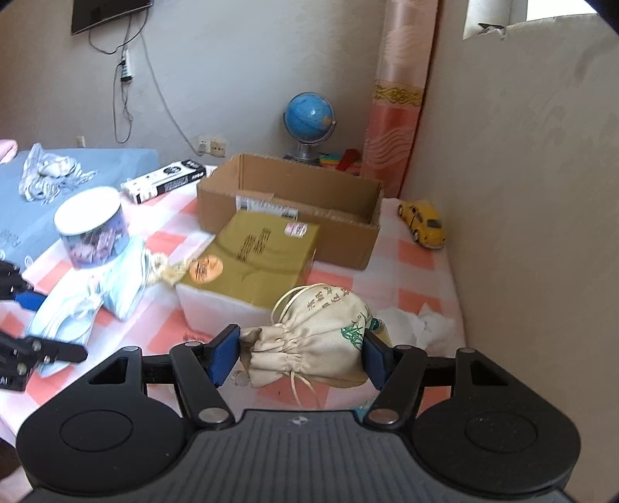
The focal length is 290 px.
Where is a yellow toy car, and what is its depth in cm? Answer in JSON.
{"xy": [422, 225], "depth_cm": 40.3}
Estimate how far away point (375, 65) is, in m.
0.971
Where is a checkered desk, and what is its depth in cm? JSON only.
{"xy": [422, 266], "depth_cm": 36.5}
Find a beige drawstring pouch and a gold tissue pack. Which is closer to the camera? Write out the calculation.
Beige drawstring pouch: at (321, 341), depth ≈ 12.3 cm
Gold tissue pack: at (252, 262), depth ≈ 24.6 cm
Compare the depths: 12.3 < 24.6
Answer: beige drawstring pouch
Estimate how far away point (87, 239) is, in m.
0.282
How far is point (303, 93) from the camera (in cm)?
105.8
